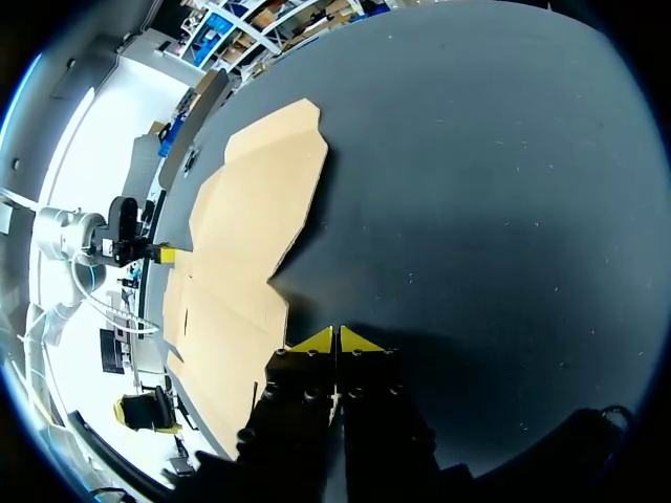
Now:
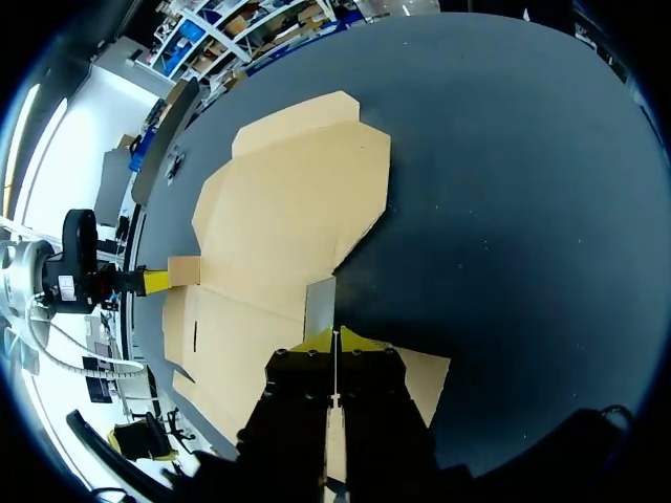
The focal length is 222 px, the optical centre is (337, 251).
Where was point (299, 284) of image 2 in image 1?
[249, 287]
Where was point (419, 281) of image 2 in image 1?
[333, 307]
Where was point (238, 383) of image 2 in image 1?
[208, 365]
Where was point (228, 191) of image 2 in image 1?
[217, 194]
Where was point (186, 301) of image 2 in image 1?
[181, 288]
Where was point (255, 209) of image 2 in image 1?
[230, 215]
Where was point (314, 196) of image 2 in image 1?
[267, 209]
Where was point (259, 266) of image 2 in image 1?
[226, 268]
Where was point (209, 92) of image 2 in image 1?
[240, 82]
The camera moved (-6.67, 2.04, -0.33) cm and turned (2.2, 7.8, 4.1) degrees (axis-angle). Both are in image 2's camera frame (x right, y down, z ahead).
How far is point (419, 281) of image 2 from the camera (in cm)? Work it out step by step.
Match in image 1: (333, 307)
Lens distortion: small
Without the rotation = (333, 307) rotated by (-2.2, -7.8, -4.1) degrees = (307, 318)
Shift in x = 307 - 419 = -112 px
Pixels from centre = 307 - 337 = -30 px
Depth = (focal length * move right - pixels from centre * move ahead) / shift = (222 * (-6.67) - (-30) * (-0.33)) / (-112) = (-1480.74 - 9.9) / (-112) = -1490.64 / (-112) = 13.3 cm
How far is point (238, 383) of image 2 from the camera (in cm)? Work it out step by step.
Match in image 1: (208, 365)
Lens distortion: too large to triangulate
Estimated depth: about 17.8 cm
